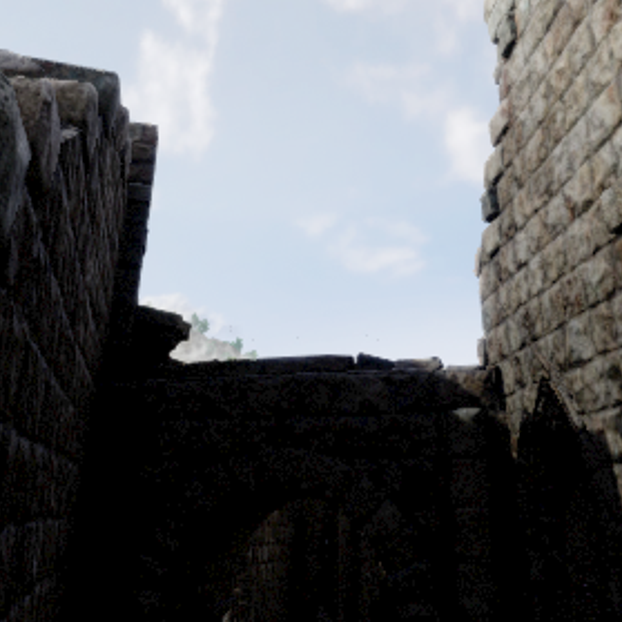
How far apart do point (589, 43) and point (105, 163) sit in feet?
15.1

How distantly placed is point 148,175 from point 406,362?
4.76m

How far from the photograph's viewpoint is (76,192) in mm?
4913

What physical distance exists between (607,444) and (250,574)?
1334 centimetres

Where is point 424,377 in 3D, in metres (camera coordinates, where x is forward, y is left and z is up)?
(8.61, -1.34, -0.72)

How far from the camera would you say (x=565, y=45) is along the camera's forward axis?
6.47 meters

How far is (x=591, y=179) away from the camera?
6000 mm

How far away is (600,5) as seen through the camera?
5736 mm

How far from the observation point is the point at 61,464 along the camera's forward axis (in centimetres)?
640

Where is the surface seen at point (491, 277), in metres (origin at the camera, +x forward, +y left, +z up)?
(8.78, -2.22, 0.47)

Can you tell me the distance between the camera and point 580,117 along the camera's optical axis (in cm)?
618

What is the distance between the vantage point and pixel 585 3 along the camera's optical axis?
6026 mm

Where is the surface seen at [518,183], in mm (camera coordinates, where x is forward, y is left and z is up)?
(7793, -2302, 1457)

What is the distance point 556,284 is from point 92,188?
435 cm

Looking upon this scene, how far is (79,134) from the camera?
180 inches

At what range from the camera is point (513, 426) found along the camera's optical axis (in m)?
8.05
